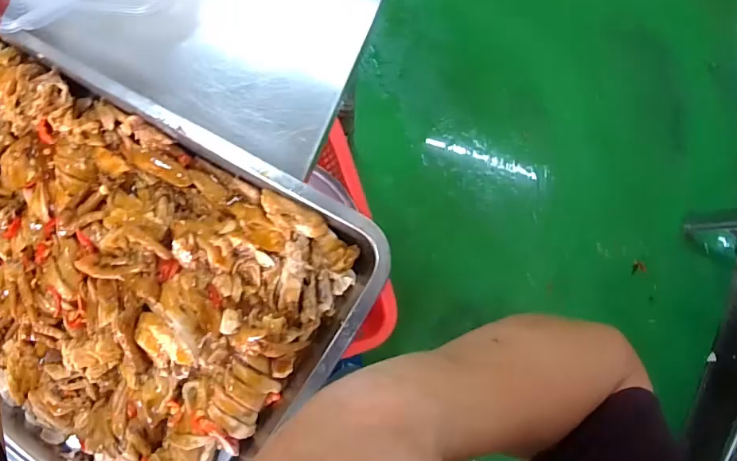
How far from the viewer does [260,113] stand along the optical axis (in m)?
0.438

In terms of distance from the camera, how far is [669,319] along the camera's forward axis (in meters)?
1.438

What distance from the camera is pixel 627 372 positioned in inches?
9.56

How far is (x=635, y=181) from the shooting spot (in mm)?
1376

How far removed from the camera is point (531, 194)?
135.6 cm

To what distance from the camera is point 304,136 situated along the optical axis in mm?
438

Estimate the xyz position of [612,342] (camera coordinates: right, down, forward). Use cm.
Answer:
(13.8, 6.3, 24.3)

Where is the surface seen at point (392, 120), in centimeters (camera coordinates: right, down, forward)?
(7.4, -31.0, 136.5)

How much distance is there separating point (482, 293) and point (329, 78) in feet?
3.438

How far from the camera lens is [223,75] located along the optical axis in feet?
1.455

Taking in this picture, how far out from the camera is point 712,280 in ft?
4.722

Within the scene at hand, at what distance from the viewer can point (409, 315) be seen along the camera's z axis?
4.638ft

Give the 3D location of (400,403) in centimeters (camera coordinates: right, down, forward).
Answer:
(1.1, 4.9, 13.4)
